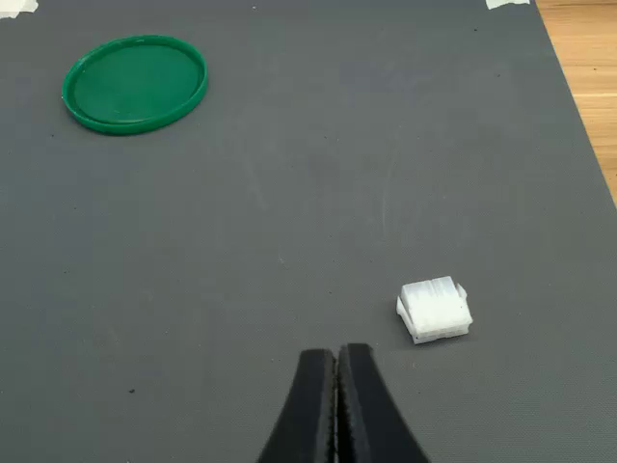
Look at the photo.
Question: Between the point at (127, 435) and the point at (224, 218), which is nearer the lens?
Answer: point at (127, 435)

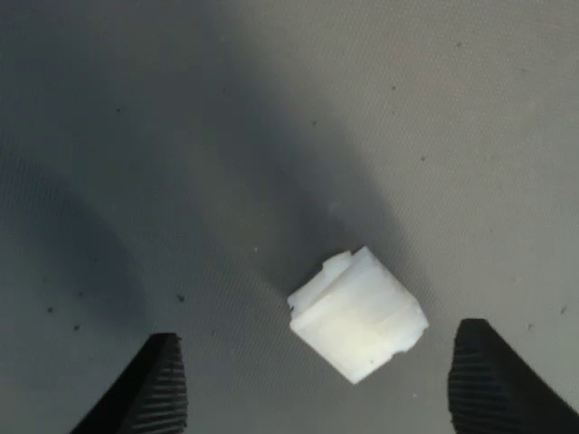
Question: Between the point at (431, 302) and the point at (405, 96), which is nearer the lens?
Answer: point at (405, 96)

